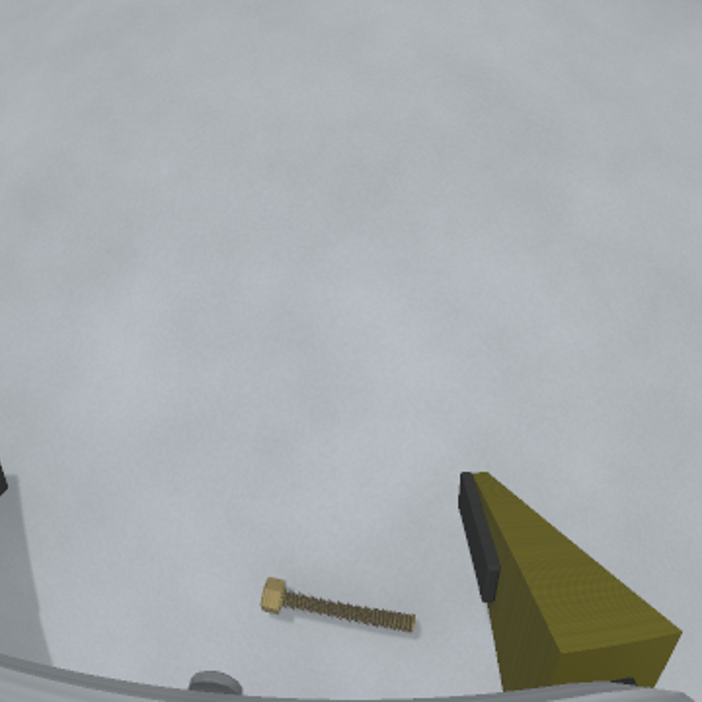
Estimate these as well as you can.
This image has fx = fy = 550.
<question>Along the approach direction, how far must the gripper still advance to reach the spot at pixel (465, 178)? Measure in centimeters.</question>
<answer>4 cm.</answer>
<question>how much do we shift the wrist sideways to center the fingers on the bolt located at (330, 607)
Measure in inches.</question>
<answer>1 in to the right.</answer>
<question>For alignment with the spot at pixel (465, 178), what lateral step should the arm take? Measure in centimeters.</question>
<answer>5 cm to the right.</answer>
